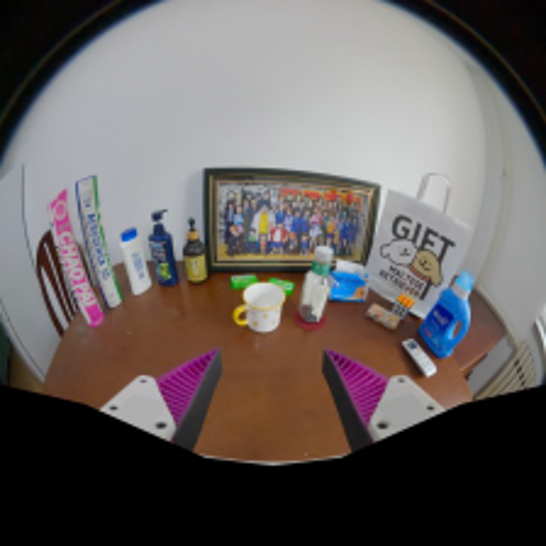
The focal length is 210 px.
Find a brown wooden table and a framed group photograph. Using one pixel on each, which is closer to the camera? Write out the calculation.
Brown wooden table: pixel (244, 391), depth ~ 36.9 cm
Framed group photograph: pixel (291, 215), depth ~ 67.5 cm
Comparison: 36.9 < 67.5
Closer: brown wooden table
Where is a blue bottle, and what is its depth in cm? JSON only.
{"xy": [449, 315], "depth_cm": 40.6}
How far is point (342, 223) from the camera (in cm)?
70.9
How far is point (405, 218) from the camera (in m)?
0.531
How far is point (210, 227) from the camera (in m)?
0.639
